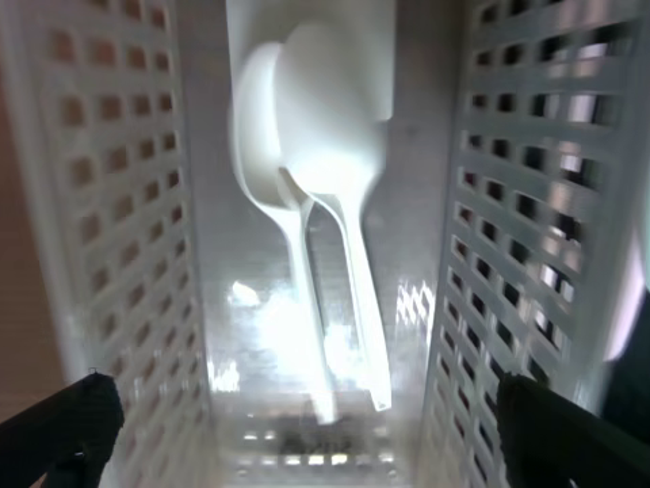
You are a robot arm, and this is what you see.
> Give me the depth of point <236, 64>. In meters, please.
approximately 0.162 meters
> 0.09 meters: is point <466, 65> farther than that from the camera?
yes
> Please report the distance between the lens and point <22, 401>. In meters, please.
approximately 0.210 meters
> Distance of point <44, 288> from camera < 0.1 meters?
no
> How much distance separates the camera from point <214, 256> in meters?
approximately 0.185 meters
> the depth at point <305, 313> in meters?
approximately 0.198 meters
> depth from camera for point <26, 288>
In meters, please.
approximately 0.190 meters
